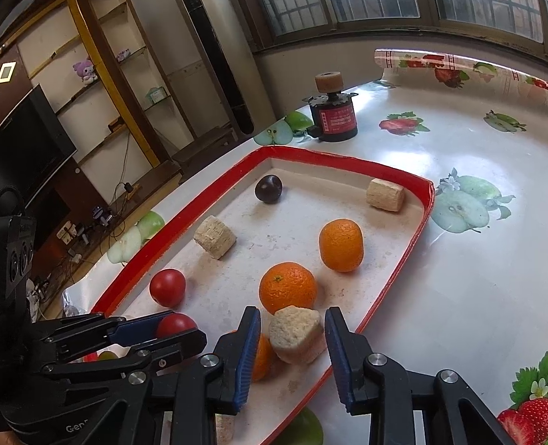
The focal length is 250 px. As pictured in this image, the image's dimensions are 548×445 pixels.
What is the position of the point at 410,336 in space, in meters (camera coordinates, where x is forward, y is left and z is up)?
(0.119, -0.081, -0.066)

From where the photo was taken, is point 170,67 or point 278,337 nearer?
point 278,337

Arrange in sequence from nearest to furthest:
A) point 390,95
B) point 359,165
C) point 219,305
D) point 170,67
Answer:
point 219,305 < point 359,165 < point 390,95 < point 170,67

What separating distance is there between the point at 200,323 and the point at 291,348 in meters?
0.092

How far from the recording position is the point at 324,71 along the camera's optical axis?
1418 millimetres

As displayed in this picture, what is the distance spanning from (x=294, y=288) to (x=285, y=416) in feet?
0.254

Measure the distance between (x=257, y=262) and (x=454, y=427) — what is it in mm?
177

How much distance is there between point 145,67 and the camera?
1.457 metres

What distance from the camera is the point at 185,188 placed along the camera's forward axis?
0.306 meters

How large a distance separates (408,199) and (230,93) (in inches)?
71.73

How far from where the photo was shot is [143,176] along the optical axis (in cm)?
185.6

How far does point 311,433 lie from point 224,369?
78 millimetres

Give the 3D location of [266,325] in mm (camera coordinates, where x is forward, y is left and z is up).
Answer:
(156, 6, -69)

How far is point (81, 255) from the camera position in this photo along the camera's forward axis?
133.1cm

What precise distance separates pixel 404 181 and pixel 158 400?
21.2 cm

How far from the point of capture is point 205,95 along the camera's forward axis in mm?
1854

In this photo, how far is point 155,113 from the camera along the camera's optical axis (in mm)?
1657

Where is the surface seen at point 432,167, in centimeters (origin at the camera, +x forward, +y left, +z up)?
(21.6, -16.4, 6.3)

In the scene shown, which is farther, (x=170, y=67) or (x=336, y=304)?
(x=170, y=67)

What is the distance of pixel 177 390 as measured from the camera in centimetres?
6.0

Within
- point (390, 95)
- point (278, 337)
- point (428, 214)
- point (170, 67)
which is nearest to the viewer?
point (278, 337)

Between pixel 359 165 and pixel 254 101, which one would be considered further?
pixel 254 101

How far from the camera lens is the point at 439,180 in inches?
7.88
